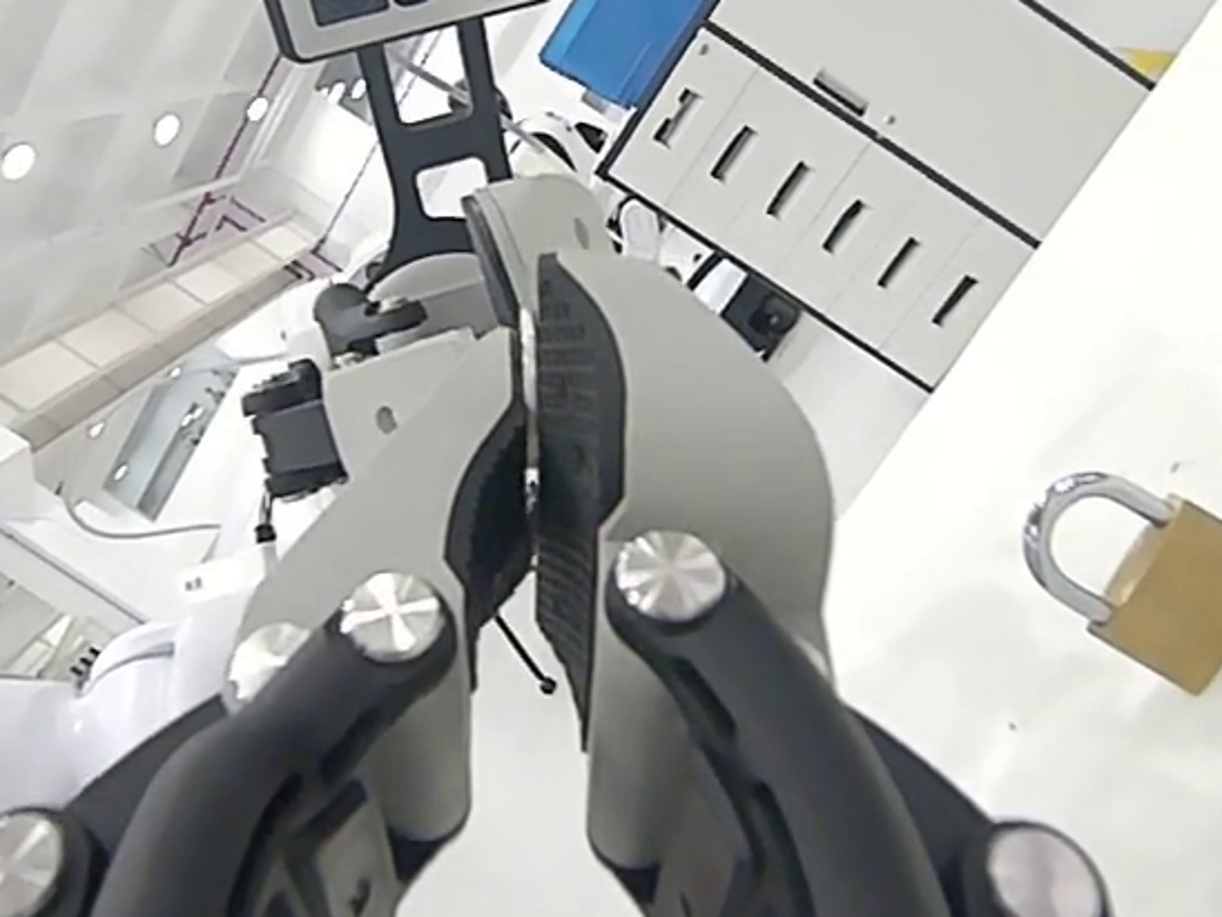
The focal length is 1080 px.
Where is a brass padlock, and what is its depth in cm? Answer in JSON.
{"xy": [1187, 583], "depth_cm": 27.3}
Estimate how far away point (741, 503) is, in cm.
9.6
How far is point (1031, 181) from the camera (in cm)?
174.7
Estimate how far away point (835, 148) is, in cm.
185.3
